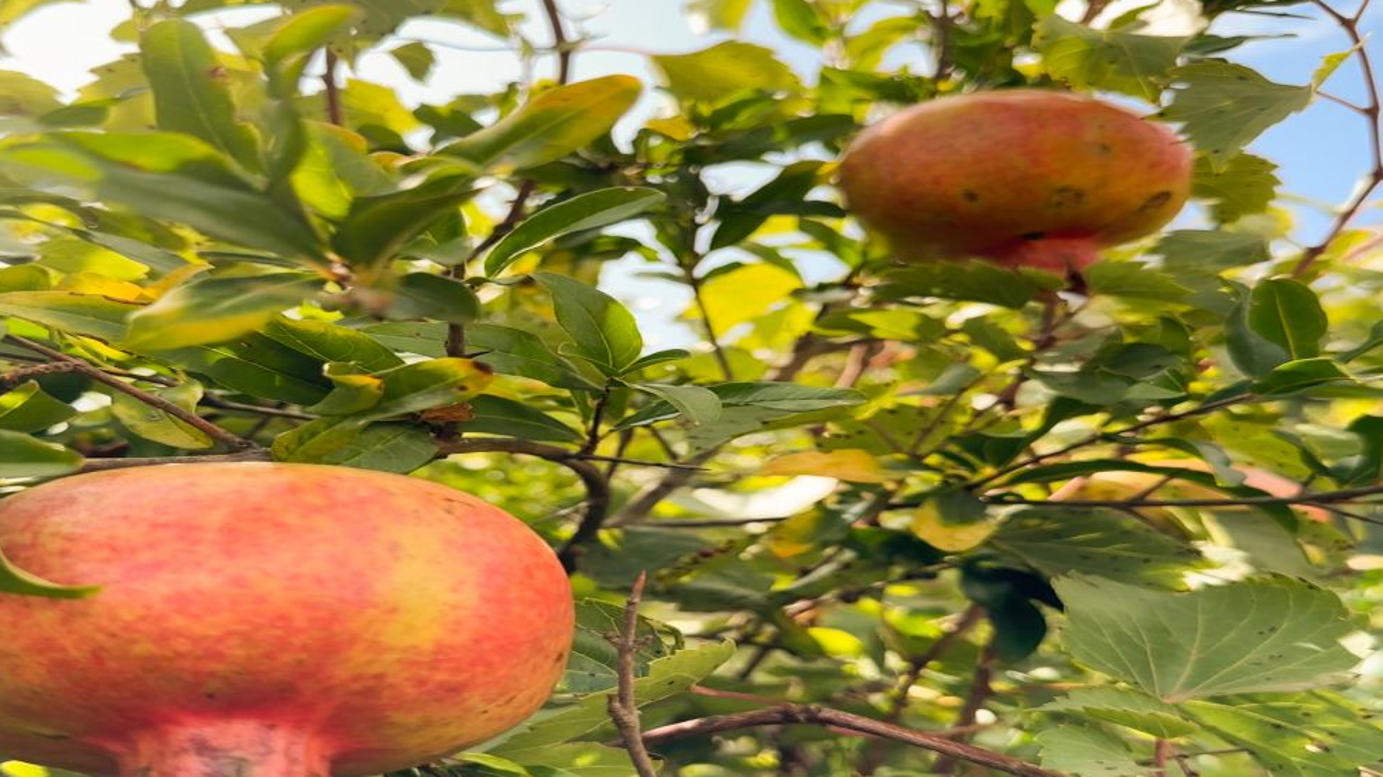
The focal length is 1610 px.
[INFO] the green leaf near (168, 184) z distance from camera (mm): 214
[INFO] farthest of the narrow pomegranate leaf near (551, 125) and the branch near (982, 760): branch
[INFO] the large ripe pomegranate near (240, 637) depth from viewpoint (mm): 231
